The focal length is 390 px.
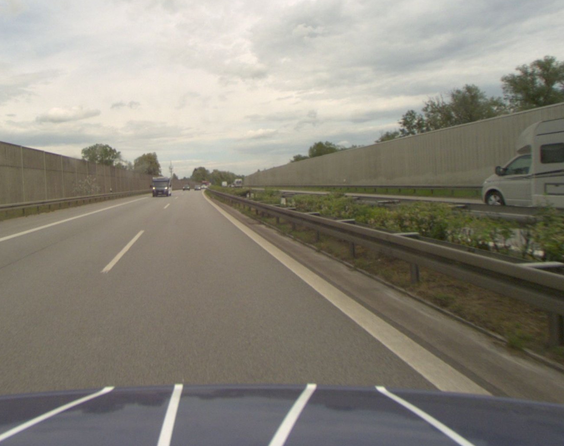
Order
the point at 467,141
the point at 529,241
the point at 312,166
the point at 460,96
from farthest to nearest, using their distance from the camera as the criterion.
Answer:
the point at 460,96 → the point at 312,166 → the point at 467,141 → the point at 529,241

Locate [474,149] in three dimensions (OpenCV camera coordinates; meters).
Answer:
(11.06, -4.65, 27.52)

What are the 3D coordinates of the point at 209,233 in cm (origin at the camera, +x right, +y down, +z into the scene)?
(-251, 33, 1302)

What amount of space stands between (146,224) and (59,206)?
1477 cm

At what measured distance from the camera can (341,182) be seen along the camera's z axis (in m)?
48.7

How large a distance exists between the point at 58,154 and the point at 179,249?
81.1 feet

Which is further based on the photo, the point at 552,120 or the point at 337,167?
the point at 337,167

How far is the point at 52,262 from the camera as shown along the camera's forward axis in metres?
7.73

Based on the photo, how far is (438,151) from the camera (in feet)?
101

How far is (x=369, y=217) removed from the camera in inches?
341

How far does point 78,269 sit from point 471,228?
6499 millimetres

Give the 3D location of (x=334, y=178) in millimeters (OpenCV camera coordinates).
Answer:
(5625, -5602, 50768)

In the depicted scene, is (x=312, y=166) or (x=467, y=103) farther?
(x=467, y=103)

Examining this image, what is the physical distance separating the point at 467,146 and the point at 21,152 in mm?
28075

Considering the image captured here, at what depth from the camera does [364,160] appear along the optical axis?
42.4m

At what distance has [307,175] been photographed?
6255 centimetres

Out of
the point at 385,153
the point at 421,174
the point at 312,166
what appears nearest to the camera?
the point at 421,174

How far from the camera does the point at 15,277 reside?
6.32 m

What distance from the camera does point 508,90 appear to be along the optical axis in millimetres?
67319

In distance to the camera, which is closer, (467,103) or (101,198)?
(101,198)

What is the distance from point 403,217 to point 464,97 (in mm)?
81950

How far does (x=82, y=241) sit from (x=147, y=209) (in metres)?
13.1

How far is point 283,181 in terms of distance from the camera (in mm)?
80107
